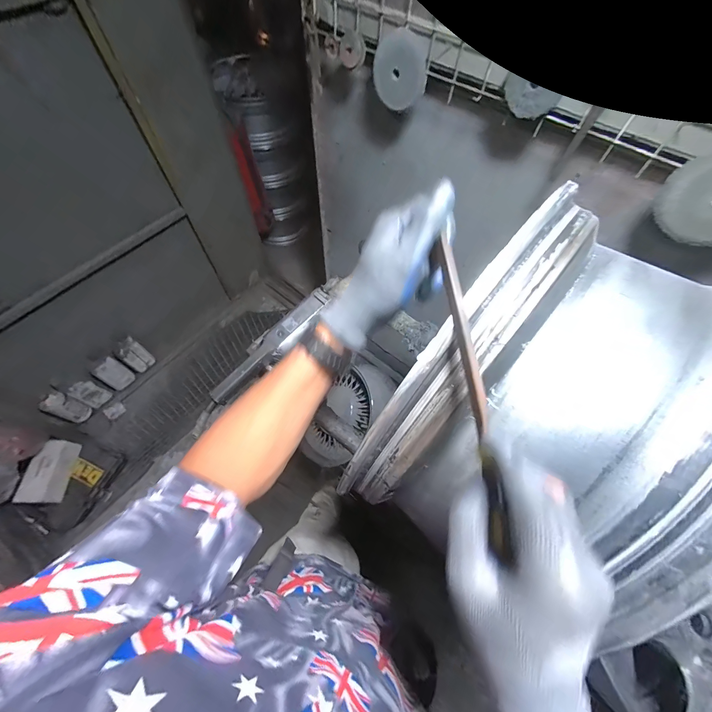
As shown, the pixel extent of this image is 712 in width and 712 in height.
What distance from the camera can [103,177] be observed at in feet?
4.07

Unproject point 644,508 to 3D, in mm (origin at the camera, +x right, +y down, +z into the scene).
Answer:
(208, 110, 226)

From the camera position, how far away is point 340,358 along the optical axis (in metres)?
0.30

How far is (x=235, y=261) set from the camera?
147.0 centimetres

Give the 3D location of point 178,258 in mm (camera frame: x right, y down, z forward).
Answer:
(-707, -388, 1248)

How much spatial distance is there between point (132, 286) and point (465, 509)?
1.36 metres

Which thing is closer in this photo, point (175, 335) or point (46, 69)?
point (46, 69)

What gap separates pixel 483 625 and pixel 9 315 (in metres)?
1.34

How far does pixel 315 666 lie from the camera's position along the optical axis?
0.25 meters

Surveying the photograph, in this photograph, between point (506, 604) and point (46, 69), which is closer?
point (506, 604)

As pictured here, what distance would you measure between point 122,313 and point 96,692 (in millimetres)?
1325

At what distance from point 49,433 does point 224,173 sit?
116.6cm

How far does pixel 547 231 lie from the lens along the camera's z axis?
0.28m

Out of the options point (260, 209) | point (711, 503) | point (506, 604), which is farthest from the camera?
point (260, 209)

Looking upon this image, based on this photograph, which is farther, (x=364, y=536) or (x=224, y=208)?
(x=224, y=208)

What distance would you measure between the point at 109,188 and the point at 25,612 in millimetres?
1640

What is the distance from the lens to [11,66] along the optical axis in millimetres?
767

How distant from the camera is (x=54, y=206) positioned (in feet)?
3.93

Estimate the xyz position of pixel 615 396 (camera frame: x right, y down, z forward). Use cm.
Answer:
(20.8, 3.3, 25.1)

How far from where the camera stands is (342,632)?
0.31 m

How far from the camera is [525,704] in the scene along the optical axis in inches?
6.75

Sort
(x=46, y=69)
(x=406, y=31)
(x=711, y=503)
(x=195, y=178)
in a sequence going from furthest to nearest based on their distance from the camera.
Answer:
(x=195, y=178)
(x=46, y=69)
(x=406, y=31)
(x=711, y=503)

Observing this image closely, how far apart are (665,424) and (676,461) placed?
0.085 ft
